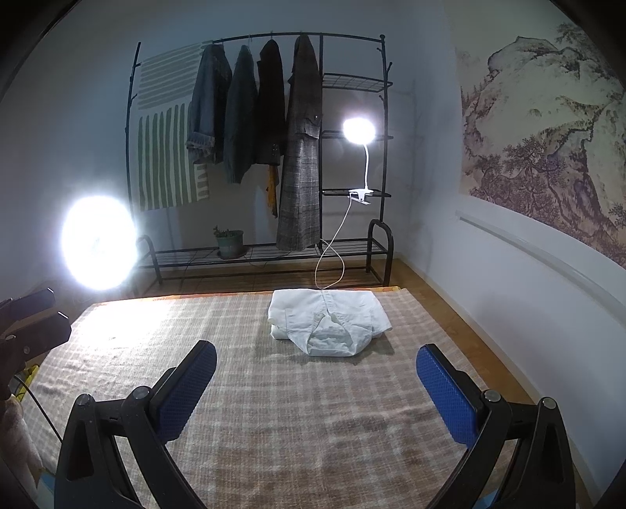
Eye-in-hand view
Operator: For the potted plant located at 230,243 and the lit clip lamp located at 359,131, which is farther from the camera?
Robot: the potted plant
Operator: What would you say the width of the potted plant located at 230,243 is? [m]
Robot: 0.140 m
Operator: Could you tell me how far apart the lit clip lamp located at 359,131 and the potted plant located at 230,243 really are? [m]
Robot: 0.831 m
